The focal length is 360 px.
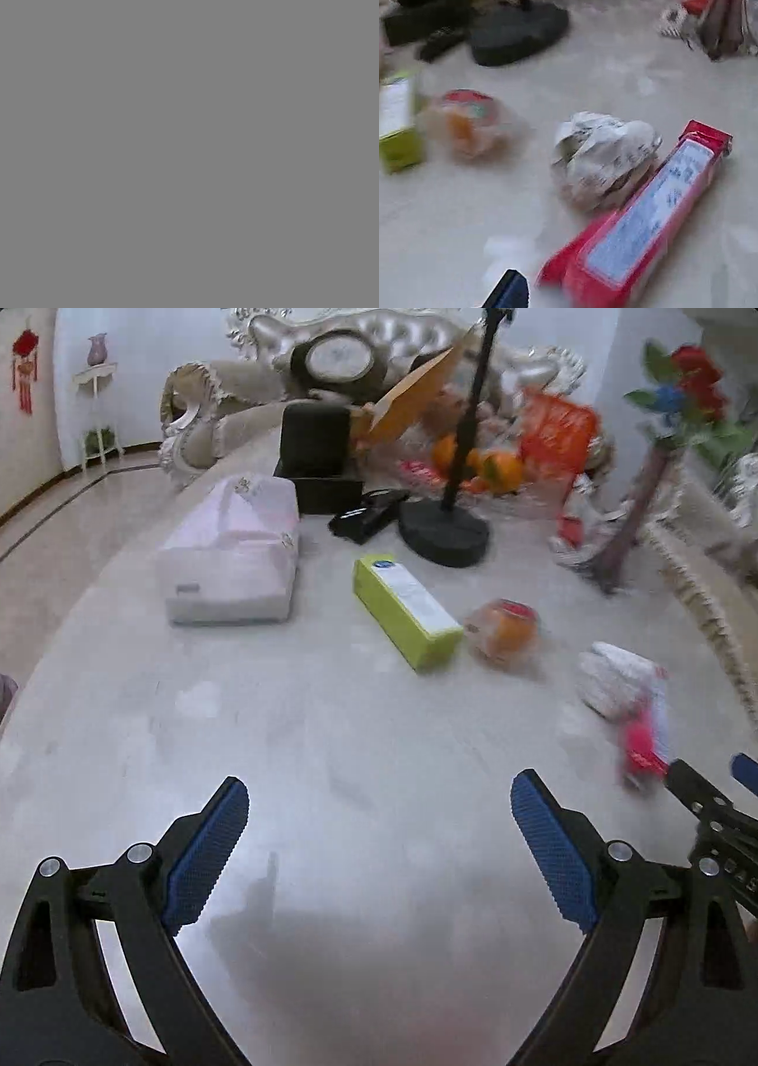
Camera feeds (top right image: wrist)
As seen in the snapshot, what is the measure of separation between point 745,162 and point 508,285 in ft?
0.565

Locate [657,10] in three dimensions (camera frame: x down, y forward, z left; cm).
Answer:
(-17.4, 40.3, -10.0)

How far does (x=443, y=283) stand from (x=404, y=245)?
40 mm

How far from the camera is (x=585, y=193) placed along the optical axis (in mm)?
179

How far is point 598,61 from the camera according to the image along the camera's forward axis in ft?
1.050

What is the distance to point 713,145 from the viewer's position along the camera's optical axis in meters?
0.194

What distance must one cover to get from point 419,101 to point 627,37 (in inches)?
8.29

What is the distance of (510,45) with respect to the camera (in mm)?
327

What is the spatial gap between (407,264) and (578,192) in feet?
0.349

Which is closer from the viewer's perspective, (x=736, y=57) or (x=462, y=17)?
(x=736, y=57)

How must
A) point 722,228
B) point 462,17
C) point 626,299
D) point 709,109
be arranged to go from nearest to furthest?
point 626,299 → point 722,228 → point 709,109 → point 462,17

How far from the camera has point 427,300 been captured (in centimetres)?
16.6

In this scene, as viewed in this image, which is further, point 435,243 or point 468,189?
point 468,189

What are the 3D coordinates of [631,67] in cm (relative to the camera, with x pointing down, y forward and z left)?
(-7.6, 30.7, -5.3)

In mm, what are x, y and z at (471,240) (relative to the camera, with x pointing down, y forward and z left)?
(46, 191, 55)

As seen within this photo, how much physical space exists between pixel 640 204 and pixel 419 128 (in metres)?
0.187

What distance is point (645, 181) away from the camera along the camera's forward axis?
0.183m

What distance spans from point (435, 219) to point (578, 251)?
10.1cm

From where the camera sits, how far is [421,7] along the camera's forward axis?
1.271 ft

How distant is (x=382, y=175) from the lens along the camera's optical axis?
24.0 centimetres

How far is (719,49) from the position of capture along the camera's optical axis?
0.309 metres

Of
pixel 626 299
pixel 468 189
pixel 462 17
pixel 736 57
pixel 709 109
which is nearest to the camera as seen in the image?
pixel 626 299

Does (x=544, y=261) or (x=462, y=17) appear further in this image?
(x=462, y=17)
